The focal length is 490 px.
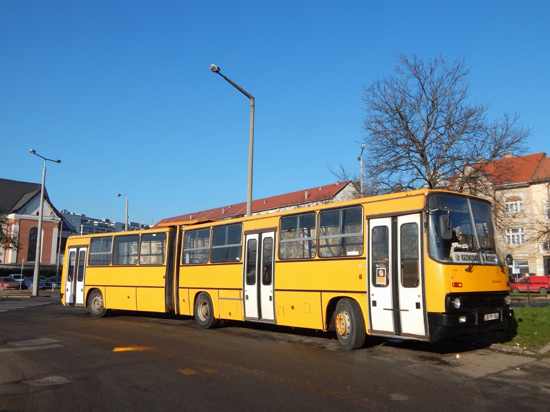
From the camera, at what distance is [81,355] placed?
9859mm

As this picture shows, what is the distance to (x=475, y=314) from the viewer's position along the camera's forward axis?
29.3 feet

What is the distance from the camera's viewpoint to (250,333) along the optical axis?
13.5 metres

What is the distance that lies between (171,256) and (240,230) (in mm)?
3659

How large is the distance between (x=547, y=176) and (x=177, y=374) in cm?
4712

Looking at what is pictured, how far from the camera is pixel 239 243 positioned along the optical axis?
14.0 meters

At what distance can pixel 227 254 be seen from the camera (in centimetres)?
1437

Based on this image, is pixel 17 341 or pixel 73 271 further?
pixel 73 271

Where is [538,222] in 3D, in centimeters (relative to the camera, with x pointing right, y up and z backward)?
(1220, -75, -2270)

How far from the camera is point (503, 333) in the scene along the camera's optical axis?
446 inches

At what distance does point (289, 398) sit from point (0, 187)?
81.2 m

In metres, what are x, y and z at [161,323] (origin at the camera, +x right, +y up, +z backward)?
(-3.76, -3.90, -16.28)

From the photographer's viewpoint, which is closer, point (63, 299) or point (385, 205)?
point (385, 205)

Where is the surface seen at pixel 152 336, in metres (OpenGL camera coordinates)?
(-3.16, -3.37, -12.70)

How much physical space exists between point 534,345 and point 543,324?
251cm

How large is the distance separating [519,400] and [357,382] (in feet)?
7.19

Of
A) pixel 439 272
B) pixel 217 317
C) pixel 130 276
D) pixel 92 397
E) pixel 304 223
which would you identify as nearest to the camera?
pixel 92 397

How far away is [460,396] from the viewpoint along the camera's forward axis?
6566 mm

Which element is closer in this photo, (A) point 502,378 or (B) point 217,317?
(A) point 502,378

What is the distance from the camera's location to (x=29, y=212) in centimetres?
7431

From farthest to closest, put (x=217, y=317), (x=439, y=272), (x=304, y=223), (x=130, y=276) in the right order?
(x=130, y=276) → (x=217, y=317) → (x=304, y=223) → (x=439, y=272)

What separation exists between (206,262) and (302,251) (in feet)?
14.2

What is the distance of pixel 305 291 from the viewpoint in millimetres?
11594
